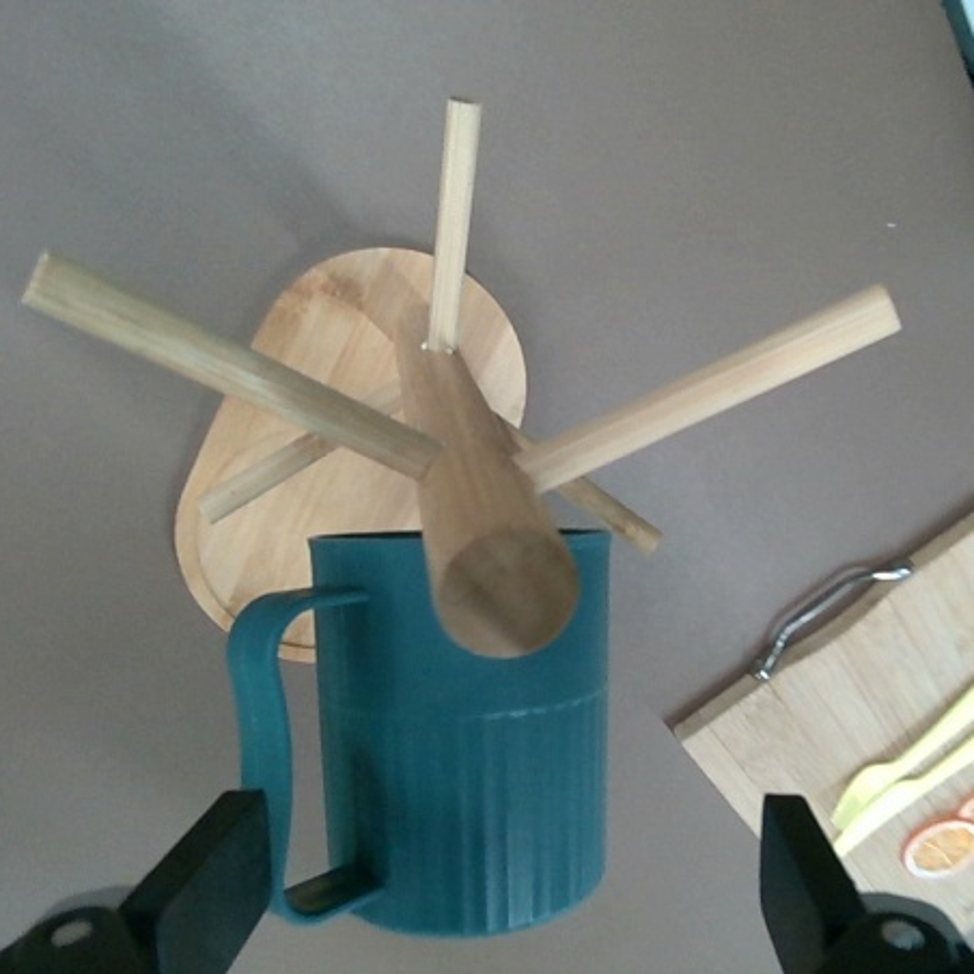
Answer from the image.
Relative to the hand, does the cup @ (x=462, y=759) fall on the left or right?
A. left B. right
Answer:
A.
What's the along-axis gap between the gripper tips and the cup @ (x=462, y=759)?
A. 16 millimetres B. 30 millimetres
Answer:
B.
